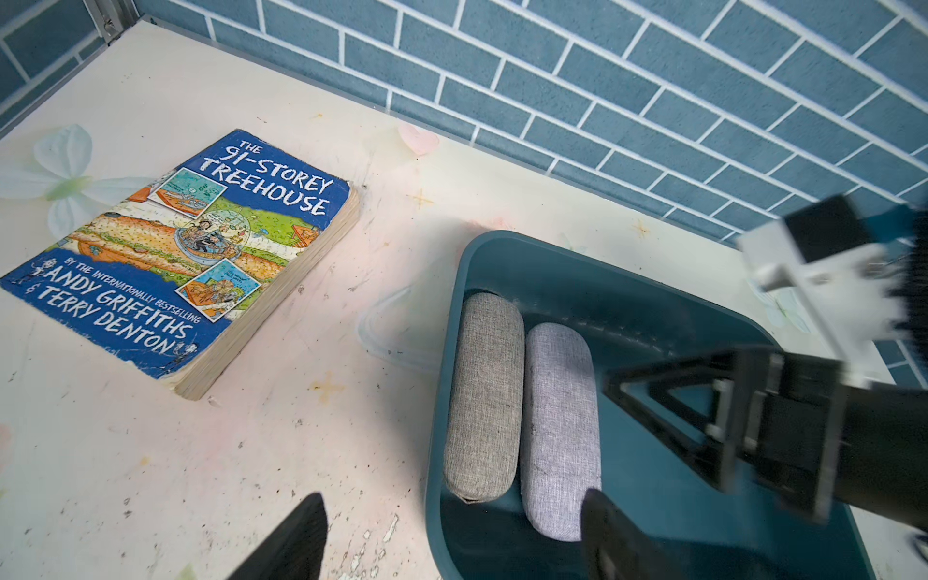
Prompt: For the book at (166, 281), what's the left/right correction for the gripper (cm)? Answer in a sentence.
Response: To be in line with the book at (166, 281), the fingertips should slide 19.8 cm to the left.

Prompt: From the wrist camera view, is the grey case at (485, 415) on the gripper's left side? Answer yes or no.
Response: no

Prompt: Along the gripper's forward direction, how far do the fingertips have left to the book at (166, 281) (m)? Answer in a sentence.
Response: In the gripper's forward direction, the gap from the tips to the book at (166, 281) measures 0.145 m.

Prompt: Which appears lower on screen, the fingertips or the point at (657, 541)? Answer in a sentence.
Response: The point at (657, 541) is lower in the 2D image.

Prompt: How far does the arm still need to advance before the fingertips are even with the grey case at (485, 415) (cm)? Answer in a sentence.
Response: Looking down the gripper's axis, the fingertips are behind the grey case at (485, 415) by 11.7 cm.

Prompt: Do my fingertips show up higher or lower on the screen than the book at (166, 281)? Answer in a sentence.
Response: The fingertips are lower in the picture.

